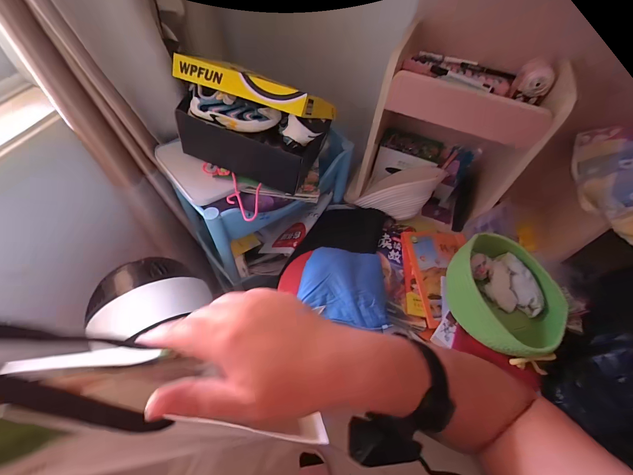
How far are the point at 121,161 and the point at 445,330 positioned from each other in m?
0.812

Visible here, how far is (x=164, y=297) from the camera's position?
0.602m

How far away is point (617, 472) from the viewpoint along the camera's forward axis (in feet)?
0.704

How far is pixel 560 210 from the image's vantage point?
0.726 m

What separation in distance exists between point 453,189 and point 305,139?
508 millimetres

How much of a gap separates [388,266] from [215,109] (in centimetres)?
52.0

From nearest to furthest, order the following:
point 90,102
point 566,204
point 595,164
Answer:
1. point 90,102
2. point 595,164
3. point 566,204

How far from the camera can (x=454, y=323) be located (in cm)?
64.6

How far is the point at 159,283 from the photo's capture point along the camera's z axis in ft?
1.962

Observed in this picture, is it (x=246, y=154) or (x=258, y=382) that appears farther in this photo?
(x=246, y=154)

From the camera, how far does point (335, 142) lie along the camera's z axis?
0.774 metres

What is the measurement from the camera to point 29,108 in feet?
1.937

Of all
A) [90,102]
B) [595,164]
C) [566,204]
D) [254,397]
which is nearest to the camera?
[254,397]

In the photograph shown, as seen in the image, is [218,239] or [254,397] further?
[218,239]

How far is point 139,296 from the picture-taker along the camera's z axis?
589 mm

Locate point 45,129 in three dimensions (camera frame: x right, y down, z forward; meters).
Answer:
(-0.493, -0.196, 0.548)

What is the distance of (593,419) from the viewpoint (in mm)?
578

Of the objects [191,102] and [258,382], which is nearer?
[258,382]

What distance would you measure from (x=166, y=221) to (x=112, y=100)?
348 millimetres

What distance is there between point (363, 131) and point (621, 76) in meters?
0.542

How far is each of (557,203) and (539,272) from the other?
23.6cm

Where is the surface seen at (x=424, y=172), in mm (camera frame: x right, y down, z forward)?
(293, -174, 815)

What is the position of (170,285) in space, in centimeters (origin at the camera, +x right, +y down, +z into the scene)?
(-29.3, 9.6, 60.4)
